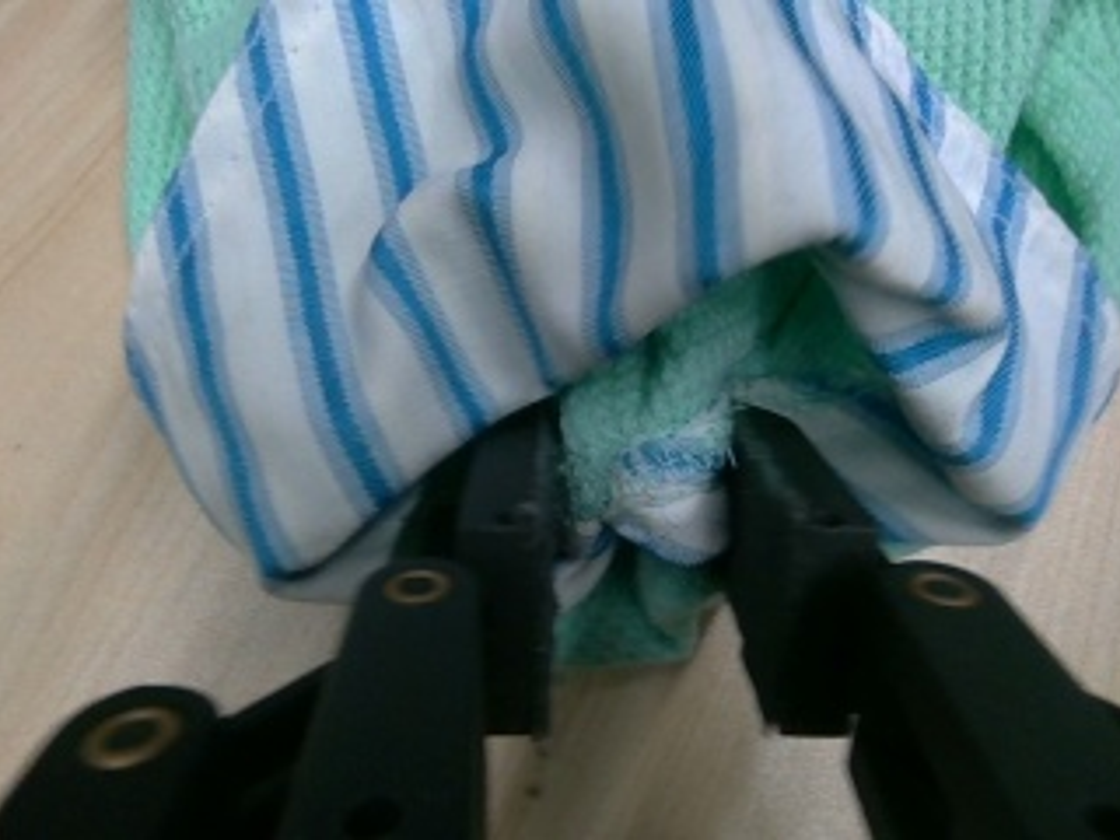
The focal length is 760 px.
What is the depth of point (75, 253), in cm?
12.5
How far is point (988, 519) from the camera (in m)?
0.083
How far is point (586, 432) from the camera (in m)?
0.088
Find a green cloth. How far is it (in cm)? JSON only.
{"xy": [1037, 61], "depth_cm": 8.7}
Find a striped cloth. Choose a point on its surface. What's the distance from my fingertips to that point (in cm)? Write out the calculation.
Where the fingertips would meet: at (631, 470), depth ≈ 11.4 cm
Striped cloth: at (488, 173), depth ≈ 7.2 cm
Ahead = object depth - fingertip depth = 7.2 - 11.4 = -4.2 cm
Right of the fingertips ≈ -1.7 cm
Down from the fingertips ≈ -3.1 cm
Distance = √(ahead² + right² + down²) = √((-4.2)² + (-1.7)² + (-3.1)²) = 5.5 cm
